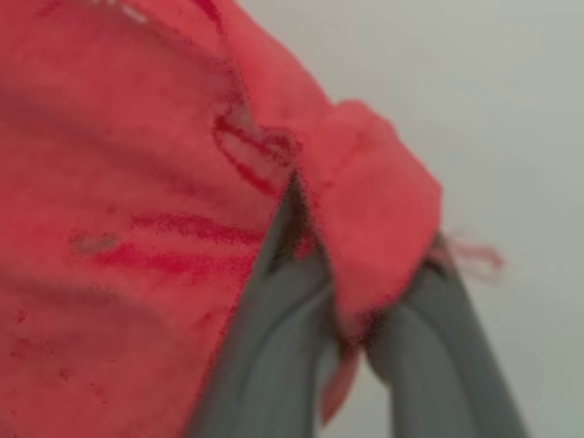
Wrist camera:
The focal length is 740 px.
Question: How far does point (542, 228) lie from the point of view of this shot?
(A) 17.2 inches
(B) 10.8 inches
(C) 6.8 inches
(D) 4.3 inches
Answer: (B)

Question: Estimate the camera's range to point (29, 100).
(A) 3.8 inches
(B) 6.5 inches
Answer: (B)

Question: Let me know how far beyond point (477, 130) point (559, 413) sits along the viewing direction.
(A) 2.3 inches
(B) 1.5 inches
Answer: (A)

